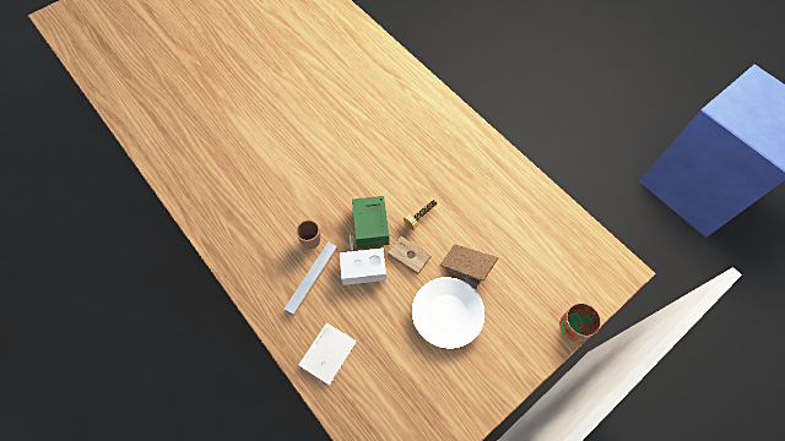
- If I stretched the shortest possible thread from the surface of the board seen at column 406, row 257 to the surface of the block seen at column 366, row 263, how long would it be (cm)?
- 1.0 cm
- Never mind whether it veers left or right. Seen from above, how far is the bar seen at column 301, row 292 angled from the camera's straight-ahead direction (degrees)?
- 29 degrees
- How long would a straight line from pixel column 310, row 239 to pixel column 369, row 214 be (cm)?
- 14.8 cm
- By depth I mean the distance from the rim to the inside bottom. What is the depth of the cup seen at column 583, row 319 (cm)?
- 5.7 cm
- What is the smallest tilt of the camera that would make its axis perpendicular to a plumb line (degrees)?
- 64 degrees
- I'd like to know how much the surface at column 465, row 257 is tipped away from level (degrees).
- 32 degrees
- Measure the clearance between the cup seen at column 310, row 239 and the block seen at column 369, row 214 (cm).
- 7.8 cm
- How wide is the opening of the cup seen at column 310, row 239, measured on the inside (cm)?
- 4.7 cm
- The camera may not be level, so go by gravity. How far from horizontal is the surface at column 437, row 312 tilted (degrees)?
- 0 degrees
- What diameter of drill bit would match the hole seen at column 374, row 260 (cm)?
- 2.7 cm
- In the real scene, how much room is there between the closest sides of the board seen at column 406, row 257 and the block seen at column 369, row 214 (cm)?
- 1.2 cm
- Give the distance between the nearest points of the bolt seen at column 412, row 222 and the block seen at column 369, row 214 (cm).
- 3.9 cm
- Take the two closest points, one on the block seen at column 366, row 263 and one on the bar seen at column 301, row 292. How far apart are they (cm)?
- 2.1 cm
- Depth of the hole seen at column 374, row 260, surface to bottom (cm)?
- 0.6 cm
